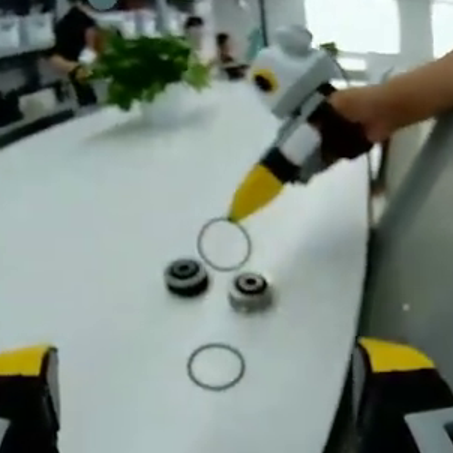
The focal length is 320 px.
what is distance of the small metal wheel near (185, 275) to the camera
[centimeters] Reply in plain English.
The range from the camera to the small metal wheel near (185, 275) is 29.7 centimeters.
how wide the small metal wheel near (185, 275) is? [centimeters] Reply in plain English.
The real-world width of the small metal wheel near (185, 275) is close to 4.0 centimeters.
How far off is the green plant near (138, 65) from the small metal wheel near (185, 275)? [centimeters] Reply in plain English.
As the crow flies, the small metal wheel near (185, 275) to the green plant near (138, 65) is 70.4 centimeters.
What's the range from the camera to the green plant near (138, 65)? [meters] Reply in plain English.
From where the picture was taken, the green plant near (138, 65) is about 0.818 meters away.
